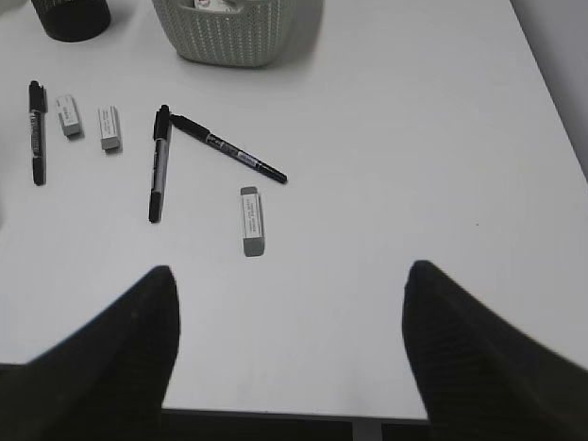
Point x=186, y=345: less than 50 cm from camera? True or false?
True

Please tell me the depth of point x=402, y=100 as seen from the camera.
49 cm

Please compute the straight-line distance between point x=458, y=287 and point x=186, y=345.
28 cm

